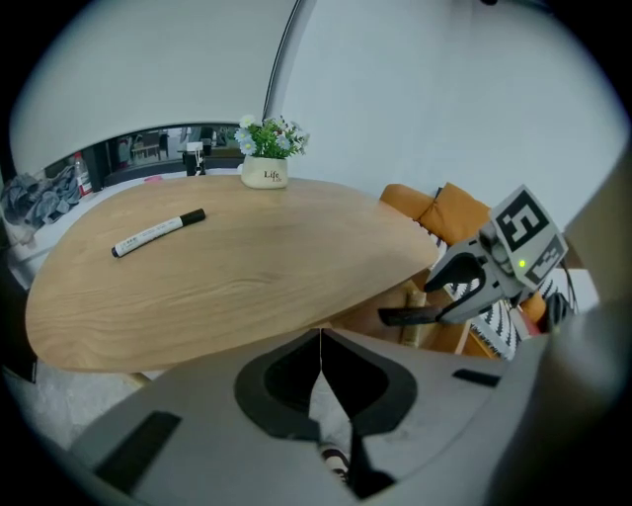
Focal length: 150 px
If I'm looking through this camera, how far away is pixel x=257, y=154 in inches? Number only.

11.7

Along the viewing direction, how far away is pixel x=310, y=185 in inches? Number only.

18.9

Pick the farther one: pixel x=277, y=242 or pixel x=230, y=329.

pixel x=277, y=242

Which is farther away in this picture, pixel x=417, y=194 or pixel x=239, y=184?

pixel x=417, y=194

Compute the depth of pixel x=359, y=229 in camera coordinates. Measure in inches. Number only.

11.9

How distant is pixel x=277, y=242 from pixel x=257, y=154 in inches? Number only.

9.9

